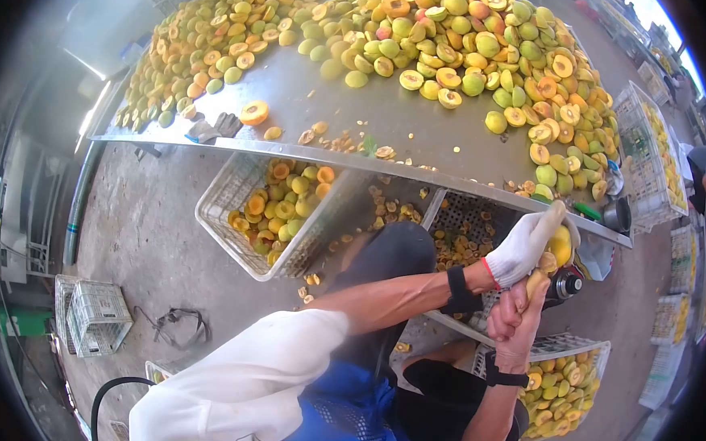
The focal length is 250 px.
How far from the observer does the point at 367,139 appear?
0.517m

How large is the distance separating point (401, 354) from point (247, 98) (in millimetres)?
974

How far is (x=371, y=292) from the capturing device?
12.87 inches

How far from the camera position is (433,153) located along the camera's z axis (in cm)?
49.9

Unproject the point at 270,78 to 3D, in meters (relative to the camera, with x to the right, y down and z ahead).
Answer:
(-0.245, -0.425, 0.622)

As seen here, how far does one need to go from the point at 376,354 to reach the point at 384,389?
0.077m

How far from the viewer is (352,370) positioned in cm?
38.5

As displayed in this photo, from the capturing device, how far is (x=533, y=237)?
240 mm

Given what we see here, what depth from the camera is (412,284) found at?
31.0cm

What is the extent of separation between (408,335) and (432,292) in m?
0.601

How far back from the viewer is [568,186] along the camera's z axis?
44.5 centimetres

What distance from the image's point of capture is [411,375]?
0.702 metres

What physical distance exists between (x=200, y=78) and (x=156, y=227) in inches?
33.82

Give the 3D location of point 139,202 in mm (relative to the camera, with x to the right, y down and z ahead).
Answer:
(-1301, -108, 1086)

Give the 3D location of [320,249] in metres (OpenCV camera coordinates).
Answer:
(-0.114, 0.100, 0.862)

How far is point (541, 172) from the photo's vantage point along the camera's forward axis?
0.449 meters
